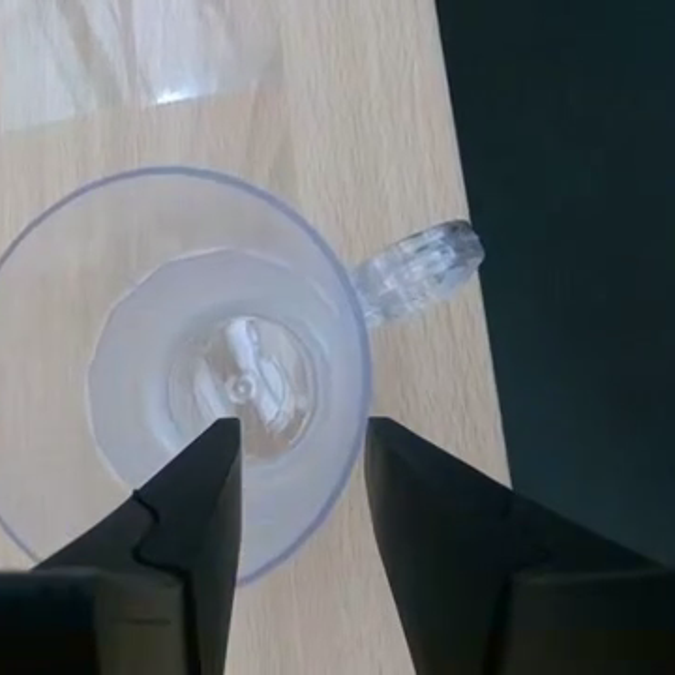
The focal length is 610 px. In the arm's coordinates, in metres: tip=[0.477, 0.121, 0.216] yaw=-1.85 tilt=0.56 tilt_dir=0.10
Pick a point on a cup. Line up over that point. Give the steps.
Cup: at (177, 312)
Where the gripper would land: (340, 448)
Gap right in the image ≈ -0.048 m
Gap up in the image ≈ 0.041 m
Image right, in the arm's axes = (cos(yaw), sin(yaw)) = (cos(-1.85), sin(-1.85)) = (-0.276, -0.961)
Image up, in the arm's axes = (-sin(yaw), cos(yaw)) = (0.961, -0.276)
Move = gap right × image right + gap up × image up = -0.048 × (-0.276, -0.961) + 0.041 × (0.961, -0.276) = (0.053, 0.035) m
New position = tip + move = (0.477, 0.121) + (0.053, 0.035) = (0.530, 0.156) m
Length of the move = √(0.053² + 0.035²) = 0.064 m
Already lined up (within 0.02 m)? 0.064 ≥ 0.02, so no
